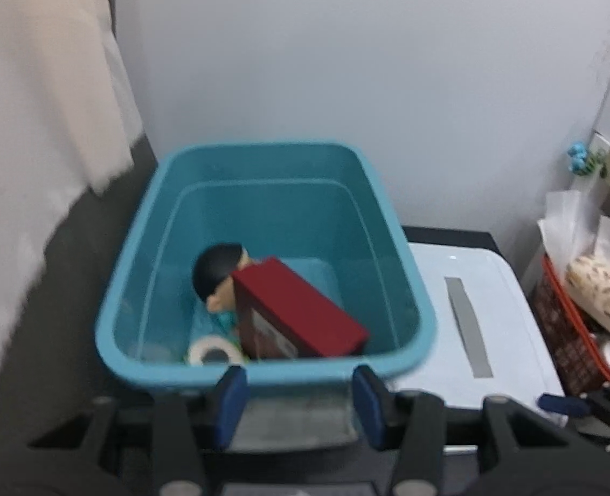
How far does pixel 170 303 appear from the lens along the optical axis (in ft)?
1.073

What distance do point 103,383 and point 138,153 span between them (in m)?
0.217

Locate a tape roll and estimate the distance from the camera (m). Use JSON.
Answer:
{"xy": [213, 350], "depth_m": 0.334}

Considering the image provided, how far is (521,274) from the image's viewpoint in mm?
618

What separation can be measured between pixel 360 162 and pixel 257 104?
0.158m

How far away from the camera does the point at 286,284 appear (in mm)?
298

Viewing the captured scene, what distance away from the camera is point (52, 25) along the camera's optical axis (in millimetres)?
180

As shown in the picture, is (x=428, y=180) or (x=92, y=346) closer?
(x=92, y=346)

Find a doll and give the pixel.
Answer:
(221, 273)

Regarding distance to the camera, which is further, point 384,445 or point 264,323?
point 264,323

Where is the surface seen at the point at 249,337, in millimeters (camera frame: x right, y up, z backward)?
(-46, -74, -322)

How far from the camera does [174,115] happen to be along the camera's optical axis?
447 mm

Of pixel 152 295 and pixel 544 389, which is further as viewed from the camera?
pixel 544 389

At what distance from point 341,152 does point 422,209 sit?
19.6cm

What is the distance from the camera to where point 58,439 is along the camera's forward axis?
0.073 metres

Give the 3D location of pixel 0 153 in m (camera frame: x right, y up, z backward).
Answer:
(-0.155, 0.052, -0.156)

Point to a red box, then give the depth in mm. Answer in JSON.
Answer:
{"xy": [302, 312], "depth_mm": 275}

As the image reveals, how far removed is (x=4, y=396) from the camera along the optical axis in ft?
0.424

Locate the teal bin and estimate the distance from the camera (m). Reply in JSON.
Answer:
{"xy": [404, 273], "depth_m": 0.256}

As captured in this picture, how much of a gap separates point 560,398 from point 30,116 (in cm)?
46.8

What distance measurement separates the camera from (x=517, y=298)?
430 millimetres
